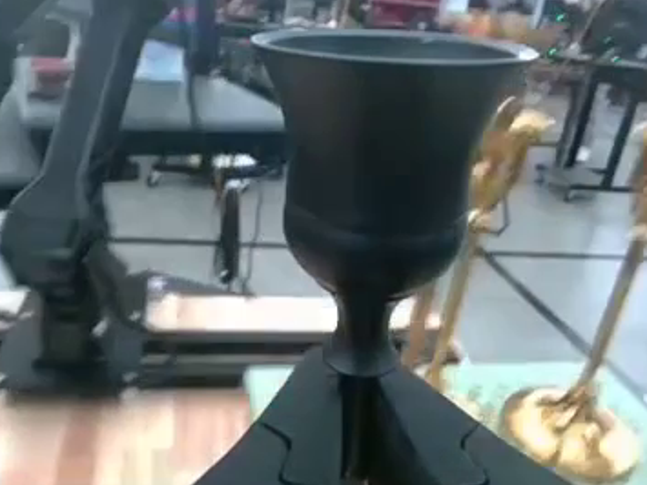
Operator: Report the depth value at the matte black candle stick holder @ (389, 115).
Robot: The depth is 0.076 metres.
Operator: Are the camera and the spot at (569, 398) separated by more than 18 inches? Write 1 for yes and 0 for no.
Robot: 0
